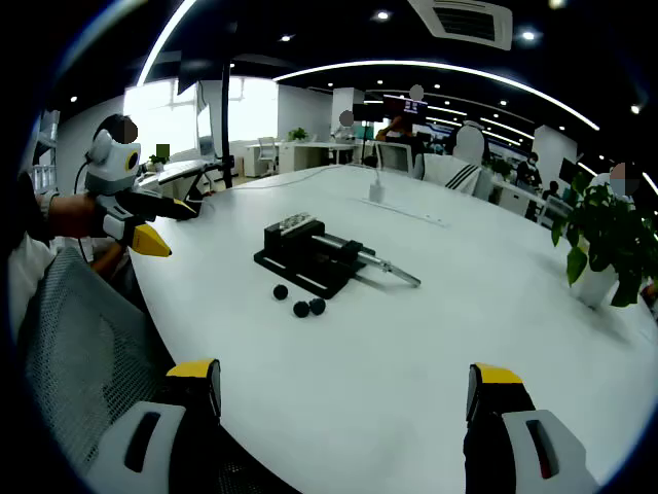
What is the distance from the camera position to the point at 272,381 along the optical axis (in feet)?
0.55

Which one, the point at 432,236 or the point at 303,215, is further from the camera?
the point at 432,236

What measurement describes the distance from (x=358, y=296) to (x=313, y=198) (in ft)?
1.41

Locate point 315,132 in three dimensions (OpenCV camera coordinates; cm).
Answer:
(-66.6, -337.7, 500.4)

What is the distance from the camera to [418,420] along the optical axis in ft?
0.46

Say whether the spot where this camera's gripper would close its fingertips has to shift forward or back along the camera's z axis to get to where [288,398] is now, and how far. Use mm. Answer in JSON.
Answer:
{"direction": "forward", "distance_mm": 30}

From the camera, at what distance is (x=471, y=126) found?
1.79 m

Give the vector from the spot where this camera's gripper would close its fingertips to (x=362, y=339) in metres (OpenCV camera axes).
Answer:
(0.019, 0.021, 0.094)

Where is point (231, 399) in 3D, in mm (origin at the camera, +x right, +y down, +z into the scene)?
(-95, 122, 145)

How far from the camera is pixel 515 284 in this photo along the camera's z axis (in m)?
0.31

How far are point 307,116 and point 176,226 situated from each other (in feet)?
18.35

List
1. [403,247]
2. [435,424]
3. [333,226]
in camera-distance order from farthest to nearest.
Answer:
[333,226], [403,247], [435,424]

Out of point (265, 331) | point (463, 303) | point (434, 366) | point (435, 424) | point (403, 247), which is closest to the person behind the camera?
point (435, 424)

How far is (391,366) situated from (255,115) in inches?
205.78

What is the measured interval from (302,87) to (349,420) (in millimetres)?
6053

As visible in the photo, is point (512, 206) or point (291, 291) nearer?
point (291, 291)

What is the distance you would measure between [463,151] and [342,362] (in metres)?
2.61

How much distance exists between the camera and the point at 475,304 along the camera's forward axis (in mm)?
268

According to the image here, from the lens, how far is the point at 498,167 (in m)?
2.25

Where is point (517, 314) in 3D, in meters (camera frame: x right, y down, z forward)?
(0.272, 0.083, 0.246)

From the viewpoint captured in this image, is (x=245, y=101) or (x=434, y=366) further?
(x=245, y=101)

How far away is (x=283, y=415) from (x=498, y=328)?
0.27 metres

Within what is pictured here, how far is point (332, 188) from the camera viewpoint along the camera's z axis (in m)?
0.73

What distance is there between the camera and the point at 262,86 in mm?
3468

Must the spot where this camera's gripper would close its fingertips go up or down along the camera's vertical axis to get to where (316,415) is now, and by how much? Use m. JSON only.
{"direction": "down", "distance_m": 0.065}

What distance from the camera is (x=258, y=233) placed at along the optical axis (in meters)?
0.41

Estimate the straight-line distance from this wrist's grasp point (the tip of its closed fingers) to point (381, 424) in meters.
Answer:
0.08
